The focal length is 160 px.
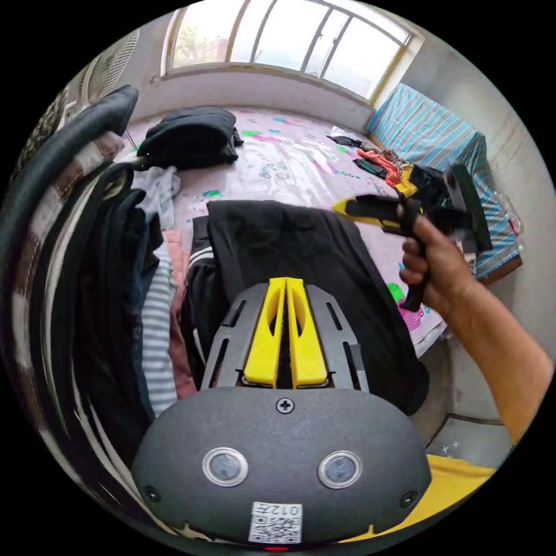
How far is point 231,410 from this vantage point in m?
0.044

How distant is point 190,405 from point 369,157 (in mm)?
1697

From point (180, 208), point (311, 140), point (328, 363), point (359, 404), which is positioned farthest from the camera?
point (311, 140)

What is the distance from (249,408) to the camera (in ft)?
0.150

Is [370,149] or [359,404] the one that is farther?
[370,149]

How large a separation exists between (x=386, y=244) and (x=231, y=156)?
0.792 meters

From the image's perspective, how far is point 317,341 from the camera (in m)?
0.076

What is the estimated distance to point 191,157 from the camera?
0.479m

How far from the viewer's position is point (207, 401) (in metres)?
0.046

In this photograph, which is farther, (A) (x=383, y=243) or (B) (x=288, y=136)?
(B) (x=288, y=136)

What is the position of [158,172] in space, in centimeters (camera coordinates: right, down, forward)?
(-44.7, -40.8, 41.0)

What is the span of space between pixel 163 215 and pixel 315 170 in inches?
29.53

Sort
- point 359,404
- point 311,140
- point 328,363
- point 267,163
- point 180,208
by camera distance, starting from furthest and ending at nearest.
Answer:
point 311,140 → point 267,163 → point 180,208 → point 328,363 → point 359,404

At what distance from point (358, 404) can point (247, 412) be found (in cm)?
4.0

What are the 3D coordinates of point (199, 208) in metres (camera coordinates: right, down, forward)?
(-0.277, -0.256, 0.486)

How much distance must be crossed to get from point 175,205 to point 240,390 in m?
0.633

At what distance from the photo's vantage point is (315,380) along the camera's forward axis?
0.200 feet

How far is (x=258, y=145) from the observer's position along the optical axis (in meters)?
0.729

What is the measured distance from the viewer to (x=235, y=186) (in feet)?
1.829

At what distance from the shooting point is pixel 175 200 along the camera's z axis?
0.476m

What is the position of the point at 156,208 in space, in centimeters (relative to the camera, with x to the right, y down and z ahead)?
(-38.8, -23.5, 38.8)

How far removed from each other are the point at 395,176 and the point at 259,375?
158.5 cm

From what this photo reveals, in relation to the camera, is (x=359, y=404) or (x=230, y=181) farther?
(x=230, y=181)
